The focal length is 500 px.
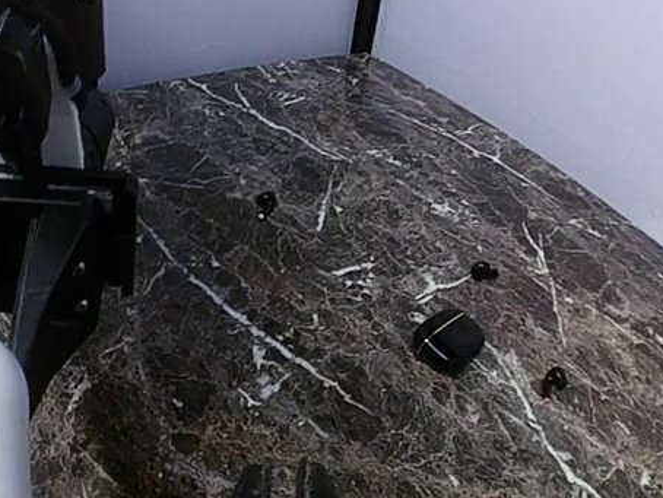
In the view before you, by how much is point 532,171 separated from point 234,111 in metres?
0.39

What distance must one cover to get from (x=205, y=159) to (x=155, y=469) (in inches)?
13.19

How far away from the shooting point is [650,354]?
0.40 metres

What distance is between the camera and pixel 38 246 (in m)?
0.15

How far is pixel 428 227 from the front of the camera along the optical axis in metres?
0.48

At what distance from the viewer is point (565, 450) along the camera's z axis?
31.3cm

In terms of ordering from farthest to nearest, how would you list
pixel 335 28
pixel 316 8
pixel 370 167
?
pixel 335 28 → pixel 316 8 → pixel 370 167

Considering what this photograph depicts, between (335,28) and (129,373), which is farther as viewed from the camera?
(335,28)

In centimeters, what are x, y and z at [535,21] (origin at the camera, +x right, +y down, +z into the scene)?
(29.2, -31.3, 61.4)

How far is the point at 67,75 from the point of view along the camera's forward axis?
15.0 cm

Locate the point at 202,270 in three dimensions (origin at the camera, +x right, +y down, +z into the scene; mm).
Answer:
(-102, 18, 387)

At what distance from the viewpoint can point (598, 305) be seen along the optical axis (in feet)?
1.43

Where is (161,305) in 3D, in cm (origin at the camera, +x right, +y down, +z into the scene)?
(-12.5, 4.3, 35.3)

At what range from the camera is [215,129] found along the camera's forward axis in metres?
0.56

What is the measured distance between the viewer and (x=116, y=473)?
0.825 feet

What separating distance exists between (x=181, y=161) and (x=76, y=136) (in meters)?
0.33

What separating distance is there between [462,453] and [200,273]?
23.6 cm

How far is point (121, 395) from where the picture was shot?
11.51 inches

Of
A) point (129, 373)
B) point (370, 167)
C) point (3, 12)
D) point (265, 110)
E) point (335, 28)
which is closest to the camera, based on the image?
point (3, 12)

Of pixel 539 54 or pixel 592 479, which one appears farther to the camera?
pixel 539 54

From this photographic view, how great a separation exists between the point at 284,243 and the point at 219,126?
21.3 cm

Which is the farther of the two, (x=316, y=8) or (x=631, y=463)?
(x=316, y=8)

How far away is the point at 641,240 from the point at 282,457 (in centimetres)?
50.3
